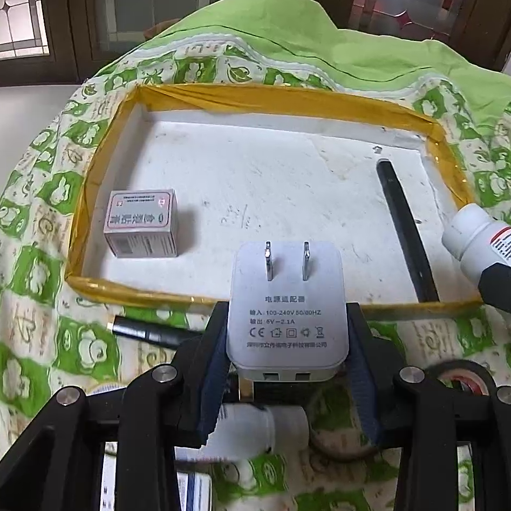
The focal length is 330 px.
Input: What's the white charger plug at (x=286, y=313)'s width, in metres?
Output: 0.039 metres
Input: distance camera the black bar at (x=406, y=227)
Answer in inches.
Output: 10.2 inches
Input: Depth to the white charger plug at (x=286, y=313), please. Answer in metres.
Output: 0.107 metres
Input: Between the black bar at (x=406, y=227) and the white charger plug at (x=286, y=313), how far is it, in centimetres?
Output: 18.3 centimetres
